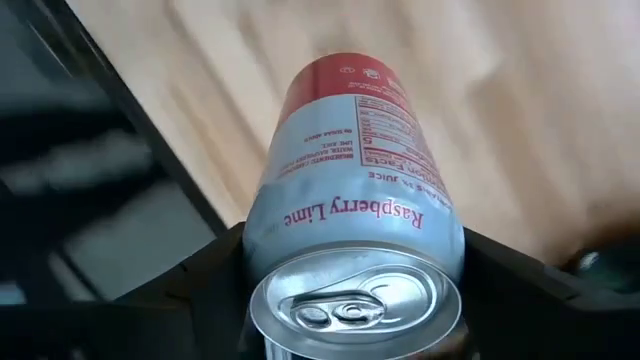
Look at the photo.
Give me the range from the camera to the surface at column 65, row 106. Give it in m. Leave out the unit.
0.347
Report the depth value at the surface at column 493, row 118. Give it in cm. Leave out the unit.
27.9
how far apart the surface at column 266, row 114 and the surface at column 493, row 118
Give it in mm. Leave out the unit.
206
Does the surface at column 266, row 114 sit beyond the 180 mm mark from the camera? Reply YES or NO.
YES
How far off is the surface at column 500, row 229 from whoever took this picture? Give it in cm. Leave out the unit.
30.8
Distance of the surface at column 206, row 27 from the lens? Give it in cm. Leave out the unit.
29.8
